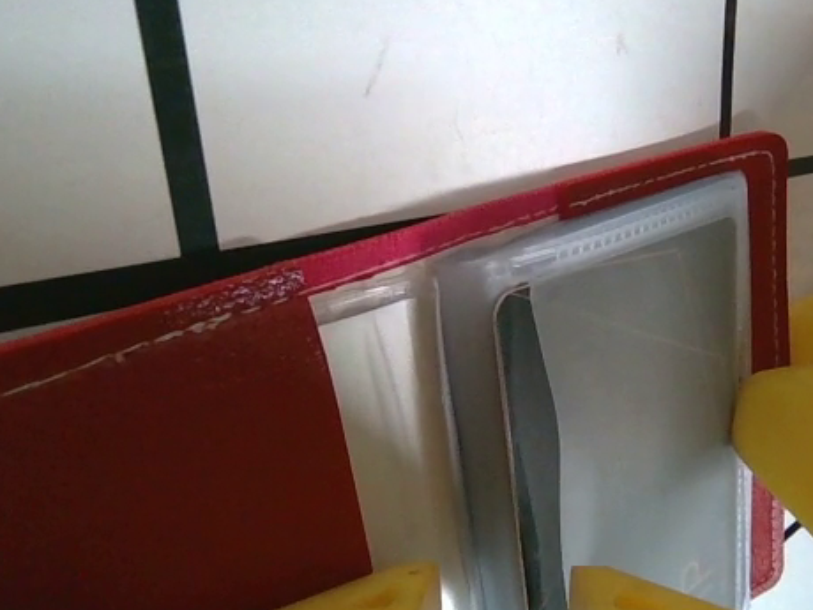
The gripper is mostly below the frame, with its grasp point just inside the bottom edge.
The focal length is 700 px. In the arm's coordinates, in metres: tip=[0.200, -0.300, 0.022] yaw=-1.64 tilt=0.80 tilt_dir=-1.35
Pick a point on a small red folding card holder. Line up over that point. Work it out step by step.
Small red folding card holder: at (147, 446)
Spot straight below the gripper: (478, 581)
Error right in the image ≈ -0.039 m
Error up in the image ≈ 0.029 m
Image right, in the arm's axes = (cos(yaw), sin(yaw)) = (cos(-1.64), sin(-1.64)) = (-0.069, -0.998)
Image up, in the arm's axes = (-sin(yaw), cos(yaw)) = (0.998, -0.069)
Move = error right × image right + error up × image up = -0.039 × (-0.069, -0.998) + 0.029 × (0.998, -0.069) = (0.032, 0.037) m
New position = tip + move = (0.200, -0.300) + (0.032, 0.037) = (0.232, -0.263) m
Length of the move = √(0.032² + 0.037²) = 0.049 m
Lined up before the move (within 0.02 m)? 0.049 ≥ 0.02, so no
